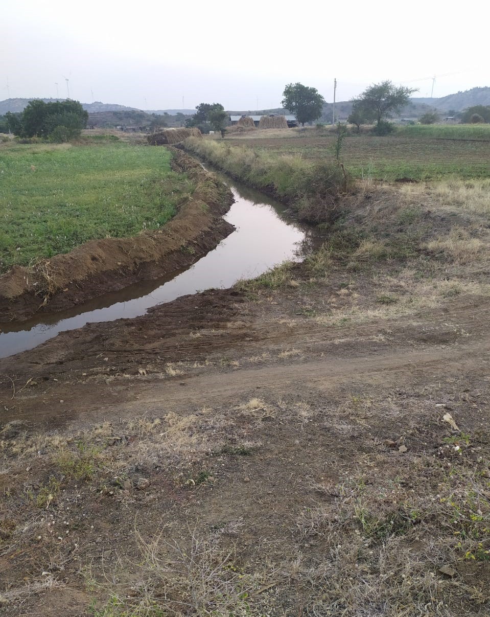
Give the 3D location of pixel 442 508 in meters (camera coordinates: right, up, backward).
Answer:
(2.00, -2.03, -4.02)

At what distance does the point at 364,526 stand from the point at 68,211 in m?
16.8

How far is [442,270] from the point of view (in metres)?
11.6

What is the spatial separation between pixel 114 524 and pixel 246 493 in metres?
1.46

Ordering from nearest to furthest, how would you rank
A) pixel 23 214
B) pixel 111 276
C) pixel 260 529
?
pixel 260 529 < pixel 111 276 < pixel 23 214

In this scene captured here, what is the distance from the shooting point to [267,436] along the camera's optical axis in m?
5.55

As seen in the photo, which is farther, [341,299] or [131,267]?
[131,267]

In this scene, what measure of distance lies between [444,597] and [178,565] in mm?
2265

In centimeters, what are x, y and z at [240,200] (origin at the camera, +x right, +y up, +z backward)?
(-29, 689, -2522)

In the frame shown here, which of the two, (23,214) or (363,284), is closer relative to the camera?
(363,284)

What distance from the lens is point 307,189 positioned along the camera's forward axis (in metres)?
20.0

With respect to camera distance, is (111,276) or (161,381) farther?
(111,276)

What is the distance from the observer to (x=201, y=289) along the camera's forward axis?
12836 mm

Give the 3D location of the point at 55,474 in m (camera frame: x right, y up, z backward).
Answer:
(-2.36, -2.07, -4.95)

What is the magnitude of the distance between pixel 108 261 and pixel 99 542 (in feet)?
33.1

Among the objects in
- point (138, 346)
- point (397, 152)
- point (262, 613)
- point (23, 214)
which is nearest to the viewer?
point (262, 613)

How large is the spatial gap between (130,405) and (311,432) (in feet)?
9.94

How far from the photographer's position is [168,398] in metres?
6.71

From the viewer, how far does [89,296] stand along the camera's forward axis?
11.8 meters

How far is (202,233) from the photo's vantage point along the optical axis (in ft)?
55.1

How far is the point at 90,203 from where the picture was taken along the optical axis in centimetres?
1844

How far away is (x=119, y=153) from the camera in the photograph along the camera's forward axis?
39.1 m

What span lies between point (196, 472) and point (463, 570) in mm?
2912
